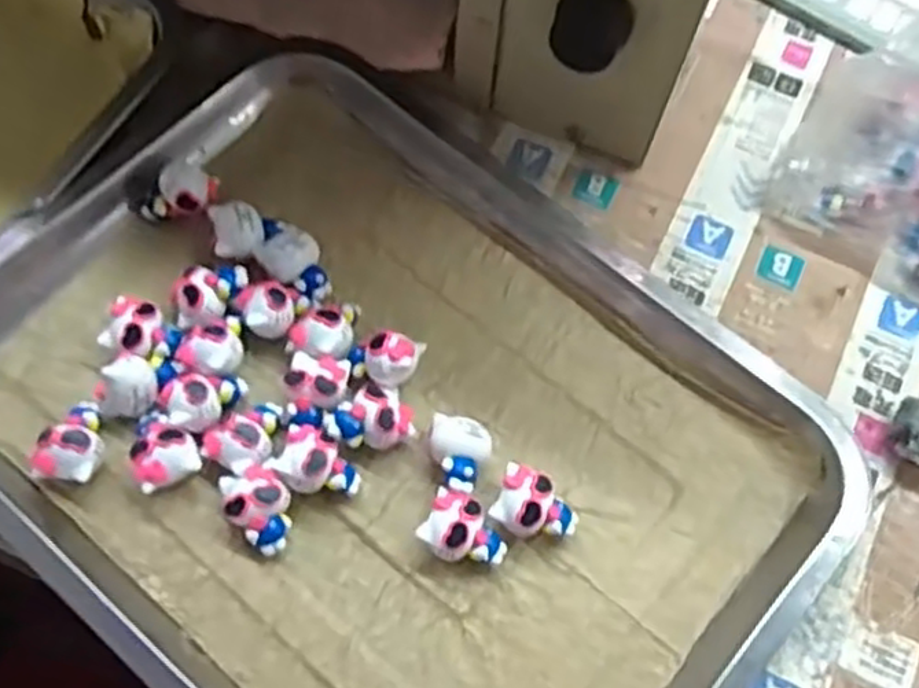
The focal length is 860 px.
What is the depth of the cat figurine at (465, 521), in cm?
34.3
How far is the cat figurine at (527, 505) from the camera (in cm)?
34.8
